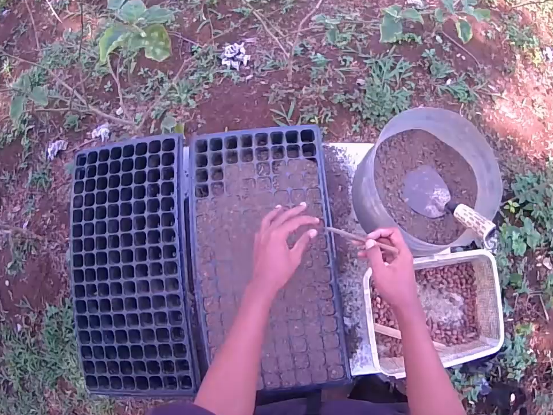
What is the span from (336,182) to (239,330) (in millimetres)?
409

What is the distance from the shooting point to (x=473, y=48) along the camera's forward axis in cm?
165.8

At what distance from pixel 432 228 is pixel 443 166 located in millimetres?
134

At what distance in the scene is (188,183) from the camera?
718 mm

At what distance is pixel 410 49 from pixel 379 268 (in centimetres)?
152.9

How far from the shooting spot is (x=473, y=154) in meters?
0.580

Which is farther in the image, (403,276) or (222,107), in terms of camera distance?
(222,107)

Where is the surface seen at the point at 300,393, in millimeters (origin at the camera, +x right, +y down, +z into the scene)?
(34, 359, 613)

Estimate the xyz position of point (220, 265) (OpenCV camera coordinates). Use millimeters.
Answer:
(-109, 109, 667)

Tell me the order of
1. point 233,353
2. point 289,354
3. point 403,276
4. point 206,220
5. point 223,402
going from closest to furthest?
point 223,402, point 233,353, point 403,276, point 289,354, point 206,220

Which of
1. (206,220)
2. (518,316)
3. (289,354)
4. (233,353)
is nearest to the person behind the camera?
(233,353)

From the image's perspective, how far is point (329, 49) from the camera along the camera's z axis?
65.52 inches

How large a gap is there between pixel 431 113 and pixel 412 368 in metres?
0.435

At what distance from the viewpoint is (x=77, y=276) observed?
668 millimetres

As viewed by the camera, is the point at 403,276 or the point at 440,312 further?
the point at 440,312

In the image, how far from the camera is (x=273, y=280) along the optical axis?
52.2 centimetres

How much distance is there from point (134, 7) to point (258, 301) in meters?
0.466

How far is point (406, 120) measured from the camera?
0.580 metres

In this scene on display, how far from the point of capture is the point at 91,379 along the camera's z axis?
0.618m

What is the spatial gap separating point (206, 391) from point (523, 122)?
2.061 meters

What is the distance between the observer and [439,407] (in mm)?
358

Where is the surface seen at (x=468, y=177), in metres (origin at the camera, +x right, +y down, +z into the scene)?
(0.369, -0.065, 0.610)

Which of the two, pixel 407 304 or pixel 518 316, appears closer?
pixel 407 304
